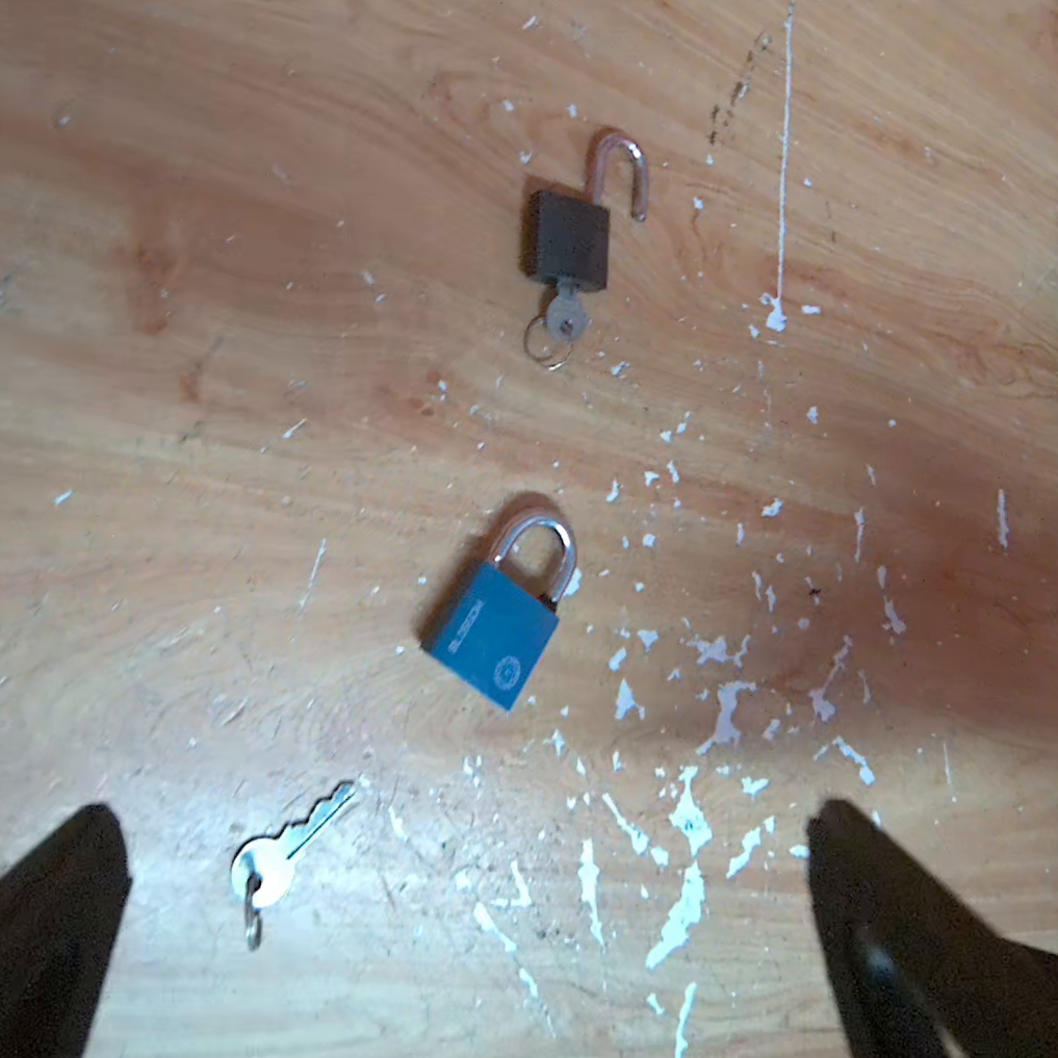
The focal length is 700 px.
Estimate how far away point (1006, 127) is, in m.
0.365
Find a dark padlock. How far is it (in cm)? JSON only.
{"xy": [572, 222], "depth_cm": 25.1}
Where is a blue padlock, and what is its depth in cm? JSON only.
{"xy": [489, 638], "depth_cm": 23.2}
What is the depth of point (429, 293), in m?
0.242
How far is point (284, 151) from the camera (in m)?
0.224
